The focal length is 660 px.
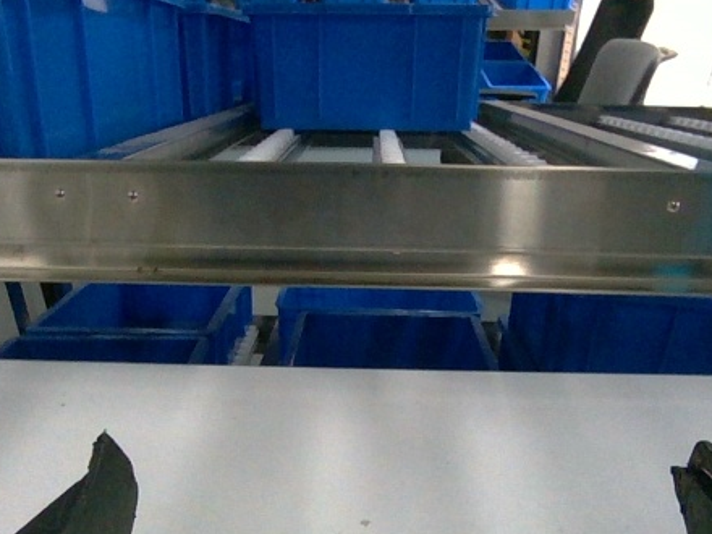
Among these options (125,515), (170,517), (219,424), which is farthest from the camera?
(219,424)

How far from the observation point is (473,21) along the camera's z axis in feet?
3.034

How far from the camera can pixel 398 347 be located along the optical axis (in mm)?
1252

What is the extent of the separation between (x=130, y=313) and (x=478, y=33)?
1053 mm

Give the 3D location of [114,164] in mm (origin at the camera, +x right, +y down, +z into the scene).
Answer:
(-181, -76, 494)

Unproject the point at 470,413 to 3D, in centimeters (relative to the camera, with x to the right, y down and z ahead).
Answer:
(9.3, 11.9, 52.0)

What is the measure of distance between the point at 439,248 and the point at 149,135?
1.118 feet

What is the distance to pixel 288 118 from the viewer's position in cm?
97.4

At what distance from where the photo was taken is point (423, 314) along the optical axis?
4.063 feet

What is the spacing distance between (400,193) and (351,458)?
204 millimetres

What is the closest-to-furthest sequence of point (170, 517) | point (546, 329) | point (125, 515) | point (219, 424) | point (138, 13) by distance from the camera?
point (125, 515) → point (170, 517) → point (219, 424) → point (138, 13) → point (546, 329)

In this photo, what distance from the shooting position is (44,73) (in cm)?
54.1

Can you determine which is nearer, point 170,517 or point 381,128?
point 170,517

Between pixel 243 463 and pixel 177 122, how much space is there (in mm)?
564

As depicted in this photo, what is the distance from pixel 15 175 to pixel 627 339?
0.725 m

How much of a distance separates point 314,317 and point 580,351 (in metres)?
0.533

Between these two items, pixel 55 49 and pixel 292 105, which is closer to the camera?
pixel 55 49

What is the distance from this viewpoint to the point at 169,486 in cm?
43.9

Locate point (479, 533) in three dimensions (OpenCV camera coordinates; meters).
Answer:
(0.080, 0.172, 0.404)

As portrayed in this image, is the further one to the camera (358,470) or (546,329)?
(546,329)

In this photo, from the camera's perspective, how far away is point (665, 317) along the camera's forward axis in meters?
0.835

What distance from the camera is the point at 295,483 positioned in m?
0.443

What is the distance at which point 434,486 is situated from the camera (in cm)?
44.3
